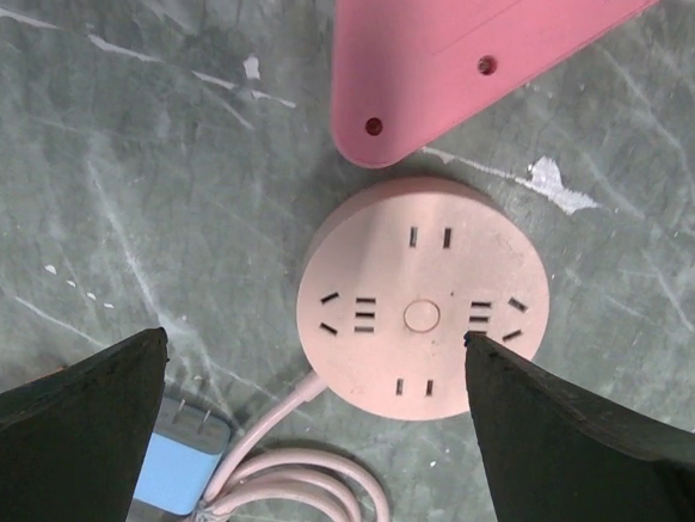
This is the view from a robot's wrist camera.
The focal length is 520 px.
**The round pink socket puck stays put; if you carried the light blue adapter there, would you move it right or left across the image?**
Right

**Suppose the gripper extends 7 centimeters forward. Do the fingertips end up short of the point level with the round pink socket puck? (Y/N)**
N

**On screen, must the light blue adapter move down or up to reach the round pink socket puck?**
Up

